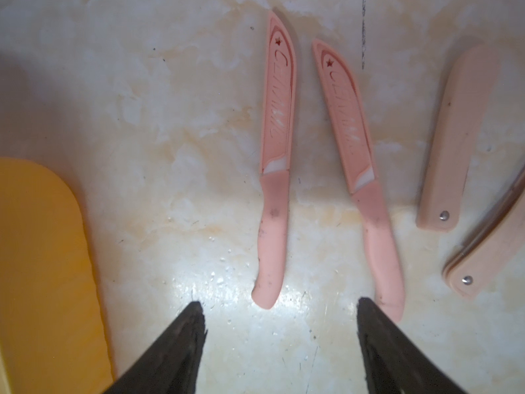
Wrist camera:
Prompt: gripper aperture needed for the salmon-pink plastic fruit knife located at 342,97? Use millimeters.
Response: It's about 21 mm across.

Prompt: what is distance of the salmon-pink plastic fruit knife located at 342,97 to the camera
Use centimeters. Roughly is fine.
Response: It's 14 cm away.

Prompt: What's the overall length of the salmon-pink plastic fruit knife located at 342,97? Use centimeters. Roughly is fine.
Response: Best guess, 17 cm.

